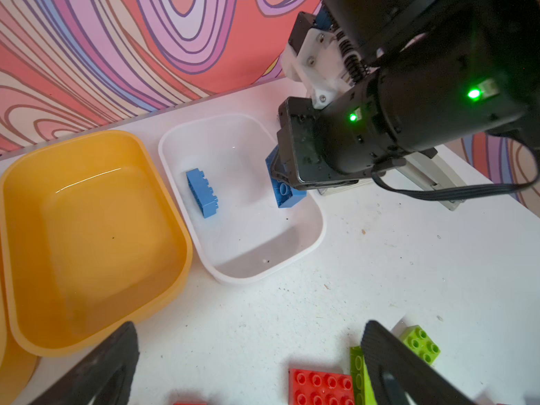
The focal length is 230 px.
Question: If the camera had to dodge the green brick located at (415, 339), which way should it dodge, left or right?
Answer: left

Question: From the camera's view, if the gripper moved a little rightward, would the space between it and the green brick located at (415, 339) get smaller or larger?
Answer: smaller

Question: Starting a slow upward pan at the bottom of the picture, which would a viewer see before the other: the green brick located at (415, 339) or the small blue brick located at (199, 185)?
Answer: the green brick

